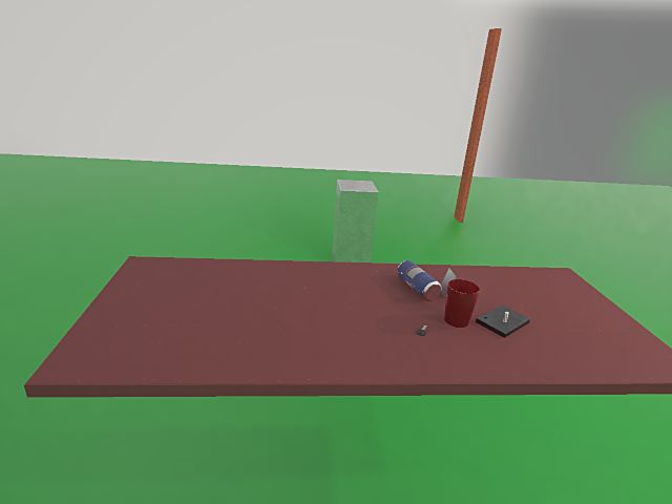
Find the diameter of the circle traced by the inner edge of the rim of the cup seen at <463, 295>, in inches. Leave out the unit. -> 3
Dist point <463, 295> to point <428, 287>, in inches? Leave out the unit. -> 5
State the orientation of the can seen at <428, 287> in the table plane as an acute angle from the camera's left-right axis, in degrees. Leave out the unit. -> 67
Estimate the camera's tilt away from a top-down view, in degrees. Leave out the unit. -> 66
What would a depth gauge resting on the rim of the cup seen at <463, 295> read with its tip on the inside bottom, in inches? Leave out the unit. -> 3
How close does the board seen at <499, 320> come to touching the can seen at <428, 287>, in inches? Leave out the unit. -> 4
